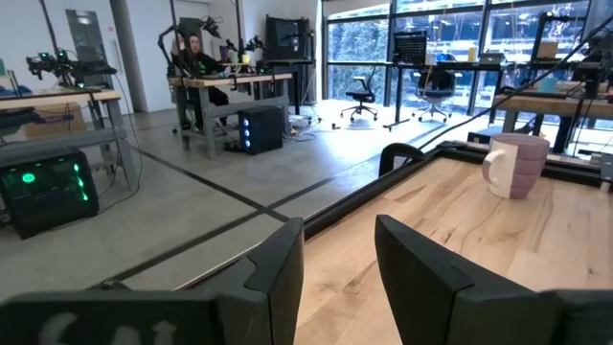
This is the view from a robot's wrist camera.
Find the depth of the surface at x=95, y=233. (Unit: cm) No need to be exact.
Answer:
202 centimeters, roughly.
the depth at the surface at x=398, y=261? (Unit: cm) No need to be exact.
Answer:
I'd say 8 centimeters.
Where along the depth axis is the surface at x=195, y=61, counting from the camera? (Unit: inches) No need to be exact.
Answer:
It's roughly 116 inches from the lens.
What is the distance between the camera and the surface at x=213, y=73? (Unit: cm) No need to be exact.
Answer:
Roughly 312 centimeters from the viewpoint.
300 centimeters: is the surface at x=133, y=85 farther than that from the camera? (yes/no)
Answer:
yes
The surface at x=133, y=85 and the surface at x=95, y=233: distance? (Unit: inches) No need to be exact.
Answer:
Approximately 151 inches.
